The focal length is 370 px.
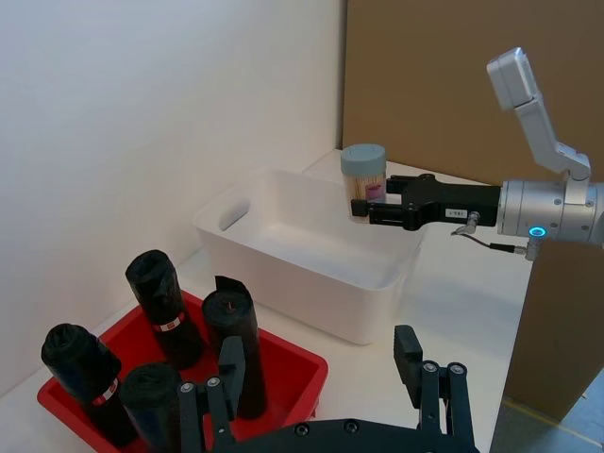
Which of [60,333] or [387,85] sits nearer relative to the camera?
[60,333]

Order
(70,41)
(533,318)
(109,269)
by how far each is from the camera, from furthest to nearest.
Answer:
(533,318) > (109,269) > (70,41)

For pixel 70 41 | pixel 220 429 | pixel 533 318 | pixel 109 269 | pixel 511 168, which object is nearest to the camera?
pixel 220 429

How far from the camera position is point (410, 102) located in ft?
2.666

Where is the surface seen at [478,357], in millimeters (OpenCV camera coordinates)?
(218, 169, 459)

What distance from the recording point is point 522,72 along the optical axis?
1.010 ft

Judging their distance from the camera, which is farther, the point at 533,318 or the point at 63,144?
the point at 533,318

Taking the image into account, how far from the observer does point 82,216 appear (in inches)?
17.82

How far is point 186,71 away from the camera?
1.704ft

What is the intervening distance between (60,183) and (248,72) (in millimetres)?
347

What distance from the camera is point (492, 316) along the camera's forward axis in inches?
20.15

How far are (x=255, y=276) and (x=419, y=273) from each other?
0.862 feet

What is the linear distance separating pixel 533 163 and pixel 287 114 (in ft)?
1.648

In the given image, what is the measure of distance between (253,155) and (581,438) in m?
1.170

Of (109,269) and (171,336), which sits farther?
(109,269)

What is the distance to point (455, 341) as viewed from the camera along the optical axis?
0.479 metres

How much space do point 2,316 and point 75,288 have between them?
0.079 metres

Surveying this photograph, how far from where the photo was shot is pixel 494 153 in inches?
30.18

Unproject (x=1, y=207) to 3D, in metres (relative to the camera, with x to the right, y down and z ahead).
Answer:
(-0.309, -0.015, 0.376)

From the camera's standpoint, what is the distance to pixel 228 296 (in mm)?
333

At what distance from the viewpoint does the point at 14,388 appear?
44.4cm

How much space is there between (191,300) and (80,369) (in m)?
0.162

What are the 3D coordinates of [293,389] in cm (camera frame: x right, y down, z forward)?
(-1.2, 18.6, 41.1)
